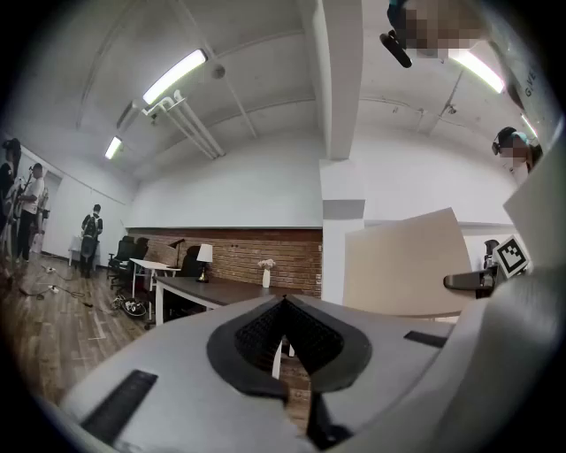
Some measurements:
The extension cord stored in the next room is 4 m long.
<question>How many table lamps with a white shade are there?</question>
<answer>One</answer>
<question>is the white vase near (x=266, y=277) further away than 10 ft from cam
Answer yes or no.</question>
<answer>no</answer>
<question>What is the distance between the white vase near (x=266, y=277) and the lamp near (x=204, y=256), measured point to point (feet)?</question>
<answer>2.2 ft</answer>
<question>Which object has the greater depth, the lamp near (x=204, y=256) or the spot at (x=371, y=153)?</question>
<answer>the spot at (x=371, y=153)</answer>
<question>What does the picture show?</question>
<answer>A wide fisheye view of a white-walled room with a desk, chairs and several people, seen past a gripper in the foreground.</answer>
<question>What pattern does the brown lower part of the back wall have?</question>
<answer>A brick pattern</answer>
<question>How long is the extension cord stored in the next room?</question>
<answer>The extension cord is 4 m long.</answer>
